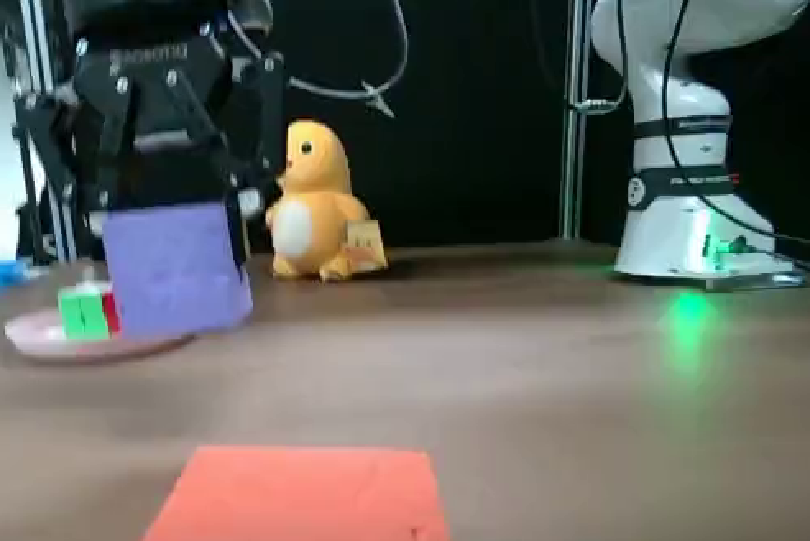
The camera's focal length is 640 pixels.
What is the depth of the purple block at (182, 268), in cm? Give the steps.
Actual size ≈ 7.7 cm
Opposite edges: (112, 279), (234, 261)
Size in the image = √((234 - 112)² + (279 - 261)²) = 123 px
Distance from the camera = focal length × actual size / size in the image = 640 × 7.7 / 123 = 40.1 cm
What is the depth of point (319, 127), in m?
0.955
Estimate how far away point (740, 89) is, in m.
0.831
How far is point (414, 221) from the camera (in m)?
1.481
